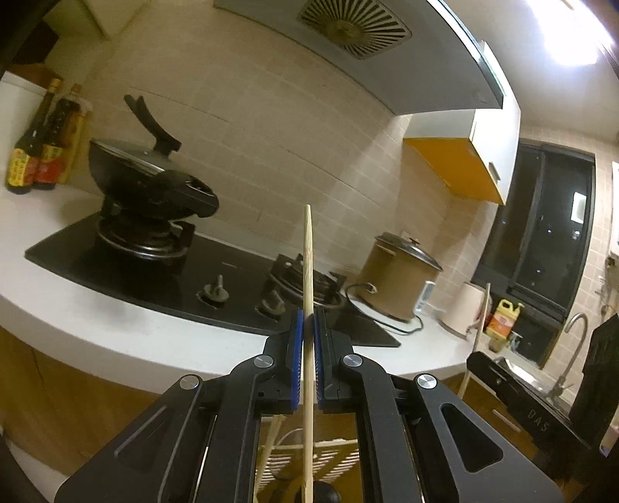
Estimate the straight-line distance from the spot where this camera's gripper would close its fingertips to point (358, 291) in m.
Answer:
0.703

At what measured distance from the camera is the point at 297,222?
0.853 meters

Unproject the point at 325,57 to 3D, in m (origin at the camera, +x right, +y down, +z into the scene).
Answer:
(0.058, -0.736, 0.651)

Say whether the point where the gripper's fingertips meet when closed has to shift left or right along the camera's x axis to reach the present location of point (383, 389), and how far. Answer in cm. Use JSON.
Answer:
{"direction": "right", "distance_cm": 2.6}

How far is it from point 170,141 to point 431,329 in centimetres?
100.5

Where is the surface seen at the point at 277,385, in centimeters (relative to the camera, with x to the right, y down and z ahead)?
(-1.1, 4.4, 7.3)

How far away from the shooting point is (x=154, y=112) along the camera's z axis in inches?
20.34

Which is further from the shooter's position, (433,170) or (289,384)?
(433,170)

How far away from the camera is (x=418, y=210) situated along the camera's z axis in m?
1.095

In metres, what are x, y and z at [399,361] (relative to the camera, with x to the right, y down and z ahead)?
(0.184, 0.214, 0.427)

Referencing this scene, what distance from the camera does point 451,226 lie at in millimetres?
1167

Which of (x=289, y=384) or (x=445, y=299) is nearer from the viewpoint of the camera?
(x=289, y=384)

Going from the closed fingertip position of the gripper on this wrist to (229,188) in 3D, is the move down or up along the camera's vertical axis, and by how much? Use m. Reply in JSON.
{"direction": "up", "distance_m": 0.253}

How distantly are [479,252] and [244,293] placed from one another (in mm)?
1376

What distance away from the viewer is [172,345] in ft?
0.695

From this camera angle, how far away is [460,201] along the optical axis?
1.145 metres

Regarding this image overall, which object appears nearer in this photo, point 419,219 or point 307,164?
point 307,164

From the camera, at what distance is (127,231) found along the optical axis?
351 mm

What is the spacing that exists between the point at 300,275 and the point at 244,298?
199 mm

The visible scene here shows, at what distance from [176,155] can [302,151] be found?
1.378 ft

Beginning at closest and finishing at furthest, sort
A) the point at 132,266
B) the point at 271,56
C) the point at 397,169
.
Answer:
the point at 132,266, the point at 271,56, the point at 397,169

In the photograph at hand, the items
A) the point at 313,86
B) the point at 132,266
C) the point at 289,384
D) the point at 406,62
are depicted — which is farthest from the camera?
the point at 313,86

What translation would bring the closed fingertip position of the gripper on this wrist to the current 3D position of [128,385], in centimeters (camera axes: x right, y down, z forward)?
(-19.0, 10.1, 3.8)

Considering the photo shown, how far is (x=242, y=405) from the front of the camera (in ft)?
0.196

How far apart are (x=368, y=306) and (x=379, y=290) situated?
0.209 ft

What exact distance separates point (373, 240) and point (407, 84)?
0.673m

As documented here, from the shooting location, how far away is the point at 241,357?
254 millimetres
